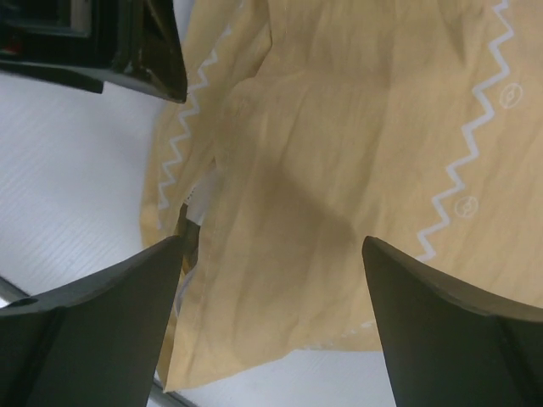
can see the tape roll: N
viewer distance to the surface at 512,140: 0.15 m
range to the fabric at 288,169: 0.15 m
the surface at 261,111 ↔ the surface at 249,148 distance: 0.02 m
